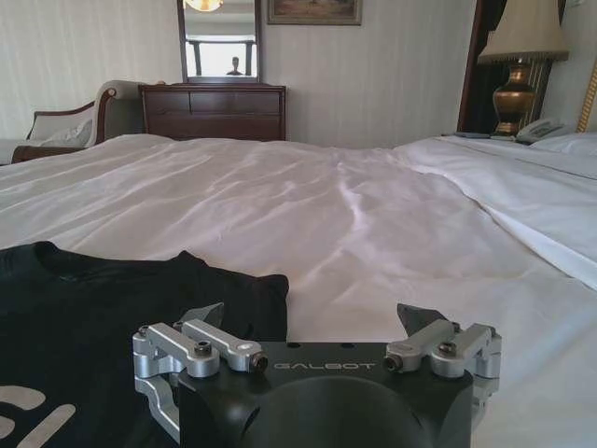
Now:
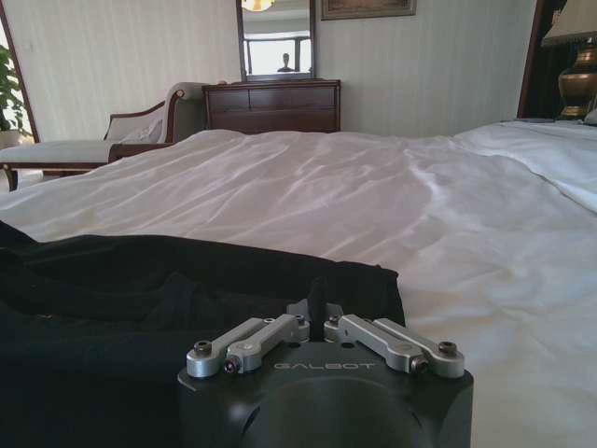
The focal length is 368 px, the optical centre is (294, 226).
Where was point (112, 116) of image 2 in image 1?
[36, 113]
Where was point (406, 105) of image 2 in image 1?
[352, 114]
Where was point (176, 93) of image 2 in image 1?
[107, 92]
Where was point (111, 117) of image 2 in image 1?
[35, 114]
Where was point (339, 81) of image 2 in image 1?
[284, 87]
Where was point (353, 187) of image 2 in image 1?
[262, 211]
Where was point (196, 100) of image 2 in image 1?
[130, 100]
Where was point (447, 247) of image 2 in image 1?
[354, 302]
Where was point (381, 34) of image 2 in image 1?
[328, 42]
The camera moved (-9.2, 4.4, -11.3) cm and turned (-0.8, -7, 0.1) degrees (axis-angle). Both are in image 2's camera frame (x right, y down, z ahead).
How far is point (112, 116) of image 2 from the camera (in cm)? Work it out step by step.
In image 1: (36, 113)
Lens distortion: small
Without the rotation = (36, 113) rotated by (0.8, 7, -0.1) degrees = (97, 116)
Shift in x = 97 - 112 = -15 px
Pixels from centre = 97 - 294 = -197 px
Depth = (focal length × move right - pixels from centre × move ahead) / shift = (368 × (-9.2) - (-197) × (-11.3)) / (-15) = (-3385.6 - 2226.1) / (-15) = -5611.7 / (-15) = 374.1 cm
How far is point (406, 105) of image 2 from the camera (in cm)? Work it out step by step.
In image 1: (352, 114)
Lens distortion: small
Without the rotation = (352, 114) rotated by (0.8, 7, -0.1) degrees = (399, 105)
Shift in x = 399 - 406 = -7 px, too small to triangulate
Depth by eye ≈ 335.0 cm
